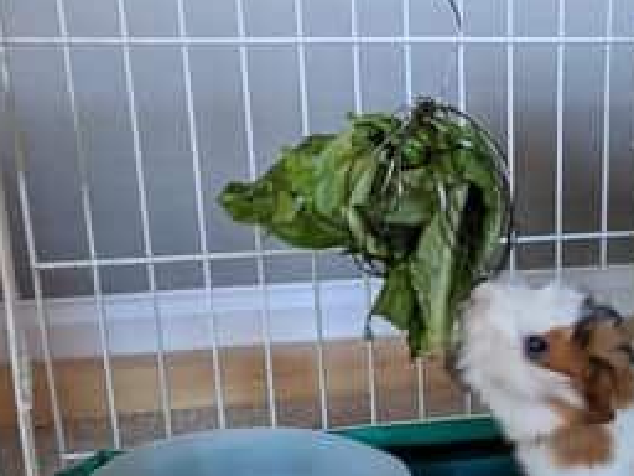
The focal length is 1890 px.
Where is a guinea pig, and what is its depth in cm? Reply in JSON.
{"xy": [590, 432], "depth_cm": 91.1}
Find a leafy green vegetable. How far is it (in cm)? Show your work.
Position in the image: (395, 209)
Edges: (229, 184), (503, 241)
Span in pixels = √((503 − 229)² + (241 − 184)²) = 280 px
Physical span ≈ 15.0 cm
Distance from the camera = focal length × physical span / span in pixels = 1890 × 15.0 / 280 = 101.2 cm
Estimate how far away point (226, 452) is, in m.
1.067
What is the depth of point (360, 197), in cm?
98.6
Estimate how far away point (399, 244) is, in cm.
100.9
